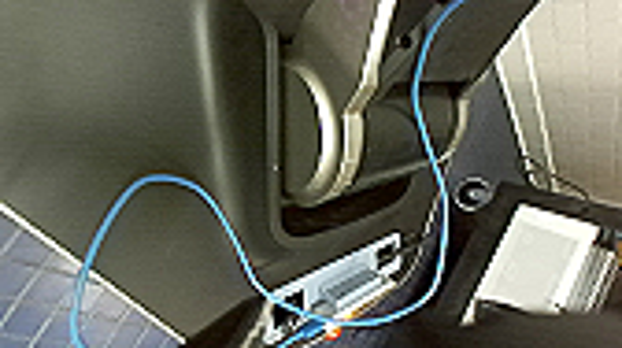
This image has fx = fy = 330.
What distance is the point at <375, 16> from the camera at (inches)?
7.5 inches.
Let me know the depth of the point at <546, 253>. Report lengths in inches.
39.1 inches.
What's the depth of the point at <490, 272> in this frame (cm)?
104.8 centimetres.
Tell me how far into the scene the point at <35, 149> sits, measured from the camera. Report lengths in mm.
190 millimetres.
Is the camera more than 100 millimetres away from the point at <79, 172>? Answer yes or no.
Yes.
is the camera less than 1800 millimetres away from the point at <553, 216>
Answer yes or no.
Yes.
